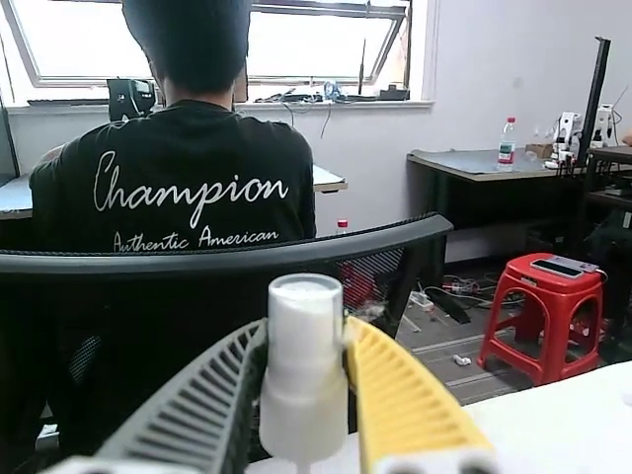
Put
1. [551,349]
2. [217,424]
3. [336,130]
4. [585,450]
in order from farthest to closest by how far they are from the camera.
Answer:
[336,130]
[551,349]
[585,450]
[217,424]

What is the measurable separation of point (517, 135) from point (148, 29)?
2.097m

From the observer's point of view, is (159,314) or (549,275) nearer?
(159,314)

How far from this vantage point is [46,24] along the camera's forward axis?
1735 millimetres

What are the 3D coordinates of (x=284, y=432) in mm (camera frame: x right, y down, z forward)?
(-9, 52, 121)

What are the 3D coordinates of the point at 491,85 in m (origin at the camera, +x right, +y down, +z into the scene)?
(0.844, -0.741, 2.170)

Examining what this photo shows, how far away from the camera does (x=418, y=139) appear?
214.0cm

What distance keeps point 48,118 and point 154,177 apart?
143.3 cm

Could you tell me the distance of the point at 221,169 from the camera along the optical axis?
0.665 meters

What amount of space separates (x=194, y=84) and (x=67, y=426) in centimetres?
49.1

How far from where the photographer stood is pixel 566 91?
2.276 metres

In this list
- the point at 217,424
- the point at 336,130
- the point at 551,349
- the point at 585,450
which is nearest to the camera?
the point at 217,424

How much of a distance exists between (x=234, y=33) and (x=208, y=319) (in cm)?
43.6

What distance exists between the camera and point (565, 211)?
2.227 m

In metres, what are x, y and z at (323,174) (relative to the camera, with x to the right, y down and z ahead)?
(0.022, -0.237, 1.653)

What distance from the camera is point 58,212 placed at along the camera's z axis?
646mm

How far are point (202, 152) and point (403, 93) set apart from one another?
1.637 meters

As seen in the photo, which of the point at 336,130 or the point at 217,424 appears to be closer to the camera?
the point at 217,424

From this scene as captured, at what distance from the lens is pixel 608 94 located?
233.8 centimetres

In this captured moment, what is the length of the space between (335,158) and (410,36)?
0.669 m

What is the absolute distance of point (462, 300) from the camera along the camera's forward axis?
6.841 feet

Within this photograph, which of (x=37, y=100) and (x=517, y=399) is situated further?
(x=37, y=100)

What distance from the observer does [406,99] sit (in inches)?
82.78
